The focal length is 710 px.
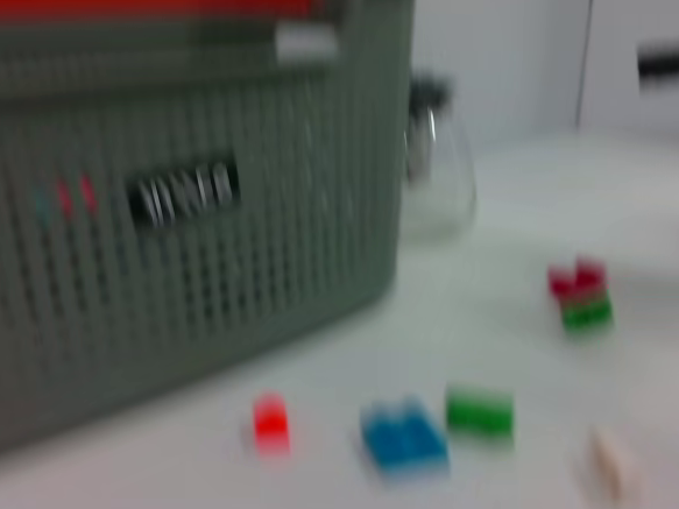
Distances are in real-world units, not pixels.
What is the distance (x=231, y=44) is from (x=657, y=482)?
440mm

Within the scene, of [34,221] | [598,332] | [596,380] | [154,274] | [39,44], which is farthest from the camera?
[39,44]

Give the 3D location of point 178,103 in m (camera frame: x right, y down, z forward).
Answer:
(-0.073, -0.069, 0.322)

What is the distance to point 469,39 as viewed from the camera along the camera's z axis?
830 mm

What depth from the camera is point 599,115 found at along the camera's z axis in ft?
3.29

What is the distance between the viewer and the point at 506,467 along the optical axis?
0.32 metres

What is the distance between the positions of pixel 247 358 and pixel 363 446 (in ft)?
0.29

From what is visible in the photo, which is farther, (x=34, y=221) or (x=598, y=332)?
(x=598, y=332)

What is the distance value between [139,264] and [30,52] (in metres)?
0.27

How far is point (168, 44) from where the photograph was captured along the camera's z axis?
0.57 m

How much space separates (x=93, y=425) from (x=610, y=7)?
88.0 centimetres

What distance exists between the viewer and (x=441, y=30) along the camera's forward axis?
0.80 meters

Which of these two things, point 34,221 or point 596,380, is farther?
point 596,380

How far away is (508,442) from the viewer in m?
0.34

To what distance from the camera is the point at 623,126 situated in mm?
983

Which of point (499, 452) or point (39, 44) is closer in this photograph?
point (499, 452)

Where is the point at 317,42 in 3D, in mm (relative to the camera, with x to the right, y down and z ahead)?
(-16, -155, 520)

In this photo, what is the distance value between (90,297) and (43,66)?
274 millimetres

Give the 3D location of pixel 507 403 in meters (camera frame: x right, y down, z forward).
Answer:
(0.087, 0.078, 0.371)

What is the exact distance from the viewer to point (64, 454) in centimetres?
33.2

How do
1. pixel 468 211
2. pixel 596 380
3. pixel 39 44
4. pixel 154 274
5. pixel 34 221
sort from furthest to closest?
pixel 468 211 > pixel 39 44 > pixel 596 380 > pixel 154 274 > pixel 34 221

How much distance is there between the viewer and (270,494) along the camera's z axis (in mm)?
306

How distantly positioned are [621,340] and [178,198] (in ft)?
0.91
